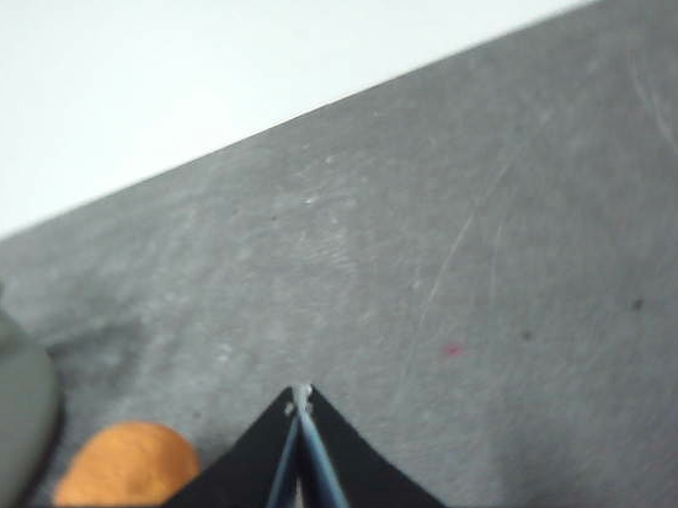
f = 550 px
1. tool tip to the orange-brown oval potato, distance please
approximately 0.142 metres
